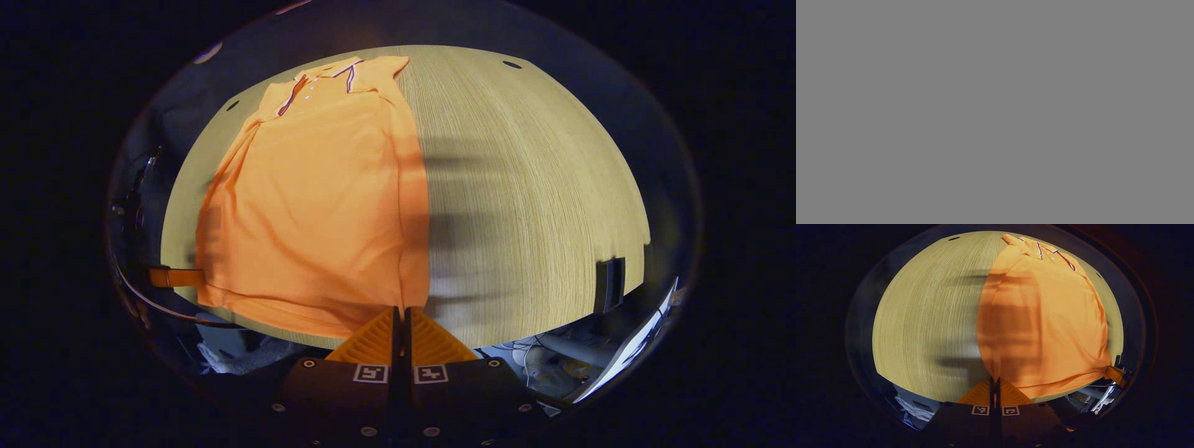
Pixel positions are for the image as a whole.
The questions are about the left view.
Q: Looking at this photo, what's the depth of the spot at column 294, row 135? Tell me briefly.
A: The spot at column 294, row 135 has a depth from the camera of 8.5 in.
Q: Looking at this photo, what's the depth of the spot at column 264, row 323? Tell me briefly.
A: The spot at column 264, row 323 has a depth from the camera of 6.3 in.
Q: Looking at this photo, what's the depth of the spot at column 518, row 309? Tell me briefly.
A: The spot at column 518, row 309 has a depth from the camera of 5.8 in.
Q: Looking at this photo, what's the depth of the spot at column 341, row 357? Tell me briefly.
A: The spot at column 341, row 357 has a depth from the camera of 3.1 in.
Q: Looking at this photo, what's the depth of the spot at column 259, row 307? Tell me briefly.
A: The spot at column 259, row 307 has a depth from the camera of 6.3 in.
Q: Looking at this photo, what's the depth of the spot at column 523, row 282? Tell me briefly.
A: The spot at column 523, row 282 has a depth from the camera of 6.0 in.
